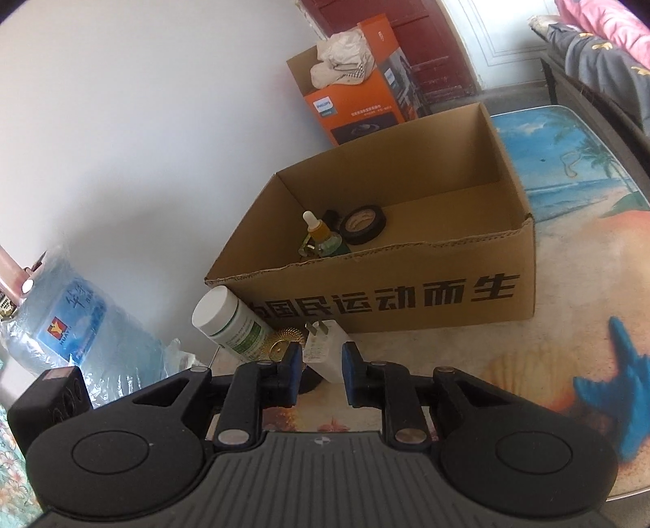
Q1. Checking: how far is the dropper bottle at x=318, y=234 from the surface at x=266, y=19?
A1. 1561 mm.

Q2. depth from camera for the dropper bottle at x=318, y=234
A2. 310 mm.

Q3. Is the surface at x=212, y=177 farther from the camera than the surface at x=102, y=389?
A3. Yep.

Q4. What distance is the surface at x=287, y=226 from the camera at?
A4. 419 mm.

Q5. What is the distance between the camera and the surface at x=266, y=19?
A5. 1135 mm.

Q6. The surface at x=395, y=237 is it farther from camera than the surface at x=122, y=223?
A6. Nope.

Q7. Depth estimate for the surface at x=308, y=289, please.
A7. 244 mm.

